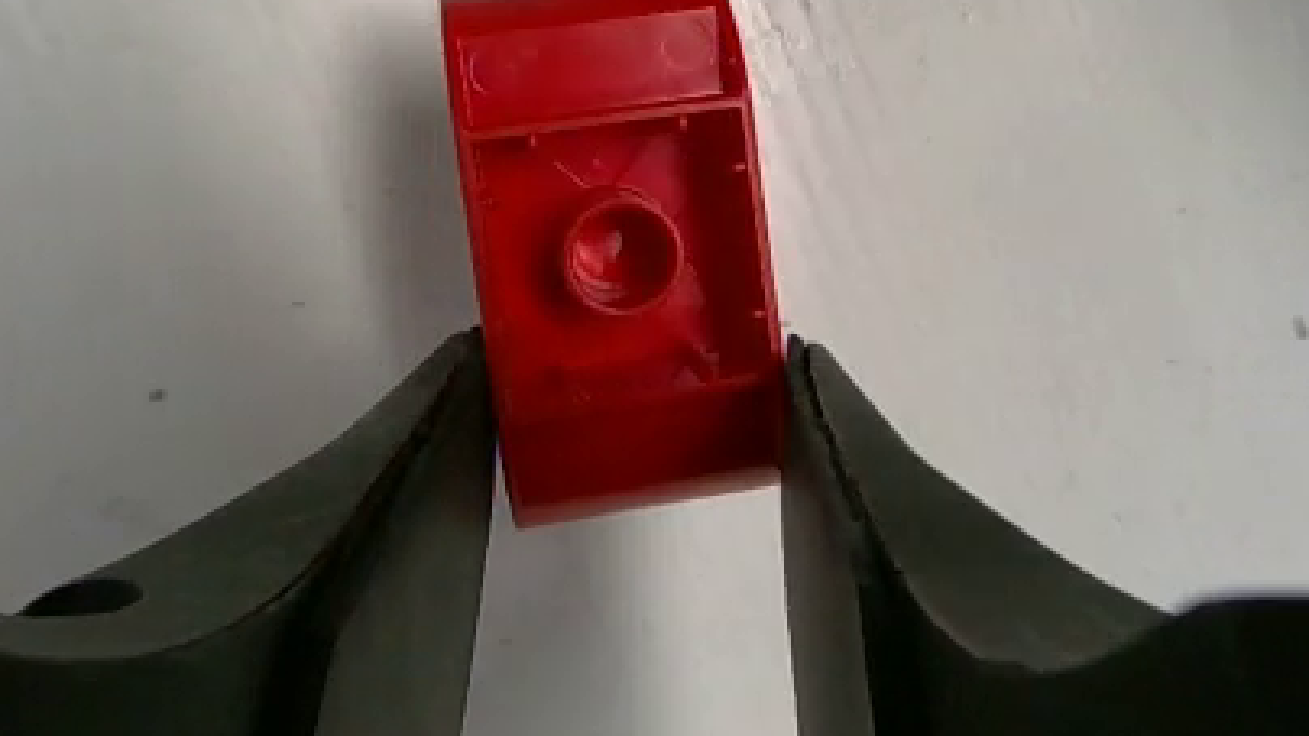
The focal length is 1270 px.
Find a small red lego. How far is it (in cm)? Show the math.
Location: (597, 95)
Edge pixels: (476, 261), (764, 218)
Size in the image = sqrt((764 - 476)^2 + (261 - 218)^2) = 291 px
Actual size ≈ 3.3 cm
Distance from the camera = focal length * actual size / size in the image = 1270 * 3.3 / 291 = 14.4 cm
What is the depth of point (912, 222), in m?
0.20
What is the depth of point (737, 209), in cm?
14.4
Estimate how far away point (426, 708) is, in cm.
10.5
